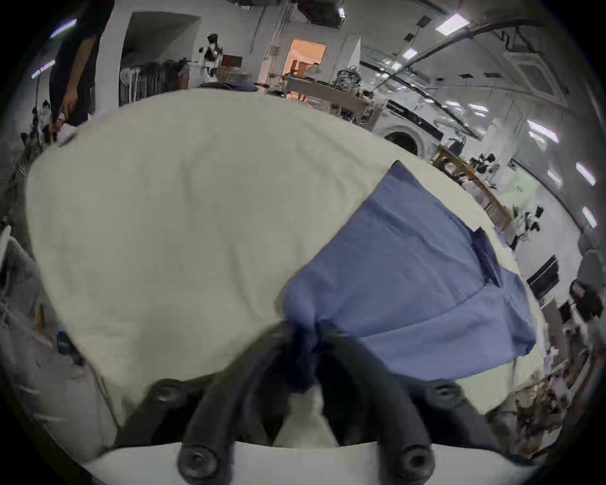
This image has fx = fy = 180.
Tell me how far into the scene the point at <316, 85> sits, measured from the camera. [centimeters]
110.5 centimeters.

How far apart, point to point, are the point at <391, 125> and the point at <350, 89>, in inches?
20.2 inches.

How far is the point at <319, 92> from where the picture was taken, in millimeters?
1178 millimeters.

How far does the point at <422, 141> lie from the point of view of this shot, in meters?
1.160 meters.

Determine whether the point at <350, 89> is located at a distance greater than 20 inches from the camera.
Yes.

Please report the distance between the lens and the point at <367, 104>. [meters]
1.151 meters.

